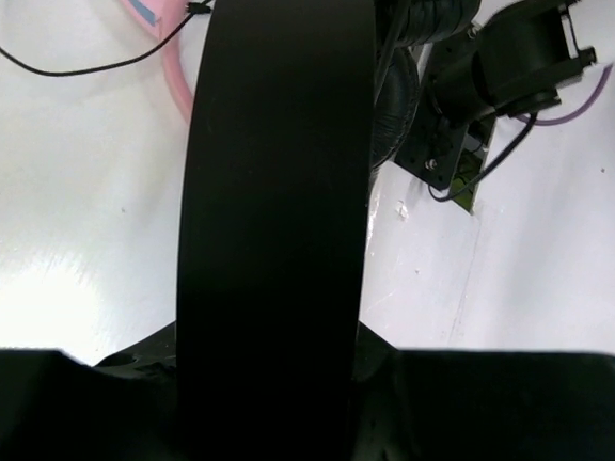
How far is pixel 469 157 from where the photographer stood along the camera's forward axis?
48.1cm

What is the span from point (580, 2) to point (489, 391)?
379 millimetres

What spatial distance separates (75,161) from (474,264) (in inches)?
15.96

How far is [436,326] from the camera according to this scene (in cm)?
44.1

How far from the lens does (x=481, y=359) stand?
0.035 meters

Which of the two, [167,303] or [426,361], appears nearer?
[426,361]

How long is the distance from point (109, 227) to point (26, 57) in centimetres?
13.4

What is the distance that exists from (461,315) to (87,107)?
41.0 cm

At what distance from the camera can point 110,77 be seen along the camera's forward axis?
319 mm

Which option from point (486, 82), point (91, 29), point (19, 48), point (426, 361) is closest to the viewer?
point (426, 361)

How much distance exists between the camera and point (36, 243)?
289 mm

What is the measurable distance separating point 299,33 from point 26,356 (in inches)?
2.30

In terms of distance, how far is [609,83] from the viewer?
61.5 centimetres

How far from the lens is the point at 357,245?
5.9 centimetres

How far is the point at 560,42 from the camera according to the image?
32.3 centimetres

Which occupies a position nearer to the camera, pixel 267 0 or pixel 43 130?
pixel 267 0

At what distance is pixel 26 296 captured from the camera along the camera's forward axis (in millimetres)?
283

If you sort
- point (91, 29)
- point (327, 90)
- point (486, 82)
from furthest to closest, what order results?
point (486, 82)
point (91, 29)
point (327, 90)

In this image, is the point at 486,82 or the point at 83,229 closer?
the point at 83,229

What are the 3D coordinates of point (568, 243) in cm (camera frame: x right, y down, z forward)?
(34.0, 1.8, 55.0)

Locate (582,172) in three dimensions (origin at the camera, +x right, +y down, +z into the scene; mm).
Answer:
(372, -78, 574)

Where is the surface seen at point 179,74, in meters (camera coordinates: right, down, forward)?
(-0.098, -0.119, 0.319)
